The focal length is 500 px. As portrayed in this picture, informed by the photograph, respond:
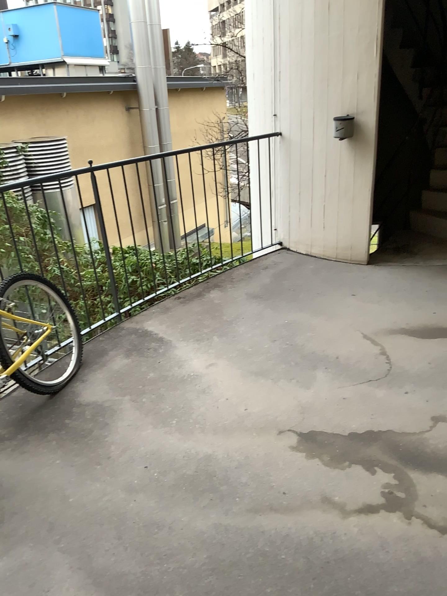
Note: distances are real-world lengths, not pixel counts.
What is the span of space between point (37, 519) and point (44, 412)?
0.68 metres

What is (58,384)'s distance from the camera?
2.59 m

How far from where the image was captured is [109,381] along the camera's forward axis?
2617 millimetres

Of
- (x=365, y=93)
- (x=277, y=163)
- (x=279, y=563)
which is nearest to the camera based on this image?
(x=279, y=563)

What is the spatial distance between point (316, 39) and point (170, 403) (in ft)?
9.50

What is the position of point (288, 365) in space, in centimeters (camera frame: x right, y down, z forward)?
(36, 40, 269)

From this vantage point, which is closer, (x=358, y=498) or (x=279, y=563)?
(x=279, y=563)

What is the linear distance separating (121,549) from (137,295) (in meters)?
2.06

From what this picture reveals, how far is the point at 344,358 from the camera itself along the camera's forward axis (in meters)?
2.74

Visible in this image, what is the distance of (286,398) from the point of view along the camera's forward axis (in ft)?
7.91

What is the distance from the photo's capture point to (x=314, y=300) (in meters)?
3.48

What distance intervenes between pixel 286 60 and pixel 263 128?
23.6 inches

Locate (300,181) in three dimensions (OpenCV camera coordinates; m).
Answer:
(0.66, -0.93, 4.20)

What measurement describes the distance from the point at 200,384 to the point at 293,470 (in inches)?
29.8

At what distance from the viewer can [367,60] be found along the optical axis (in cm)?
356

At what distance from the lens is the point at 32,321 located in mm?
2703

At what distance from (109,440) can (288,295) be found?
1820 millimetres

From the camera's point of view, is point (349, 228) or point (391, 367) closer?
point (391, 367)

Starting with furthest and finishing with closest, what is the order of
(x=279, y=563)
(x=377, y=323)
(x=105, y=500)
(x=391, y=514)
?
(x=377, y=323)
(x=105, y=500)
(x=391, y=514)
(x=279, y=563)

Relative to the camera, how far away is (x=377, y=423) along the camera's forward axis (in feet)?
7.22

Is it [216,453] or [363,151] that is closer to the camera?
[216,453]

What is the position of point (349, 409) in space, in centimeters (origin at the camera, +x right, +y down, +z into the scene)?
(59, 55, 231)

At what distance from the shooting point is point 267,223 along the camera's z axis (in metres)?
4.79
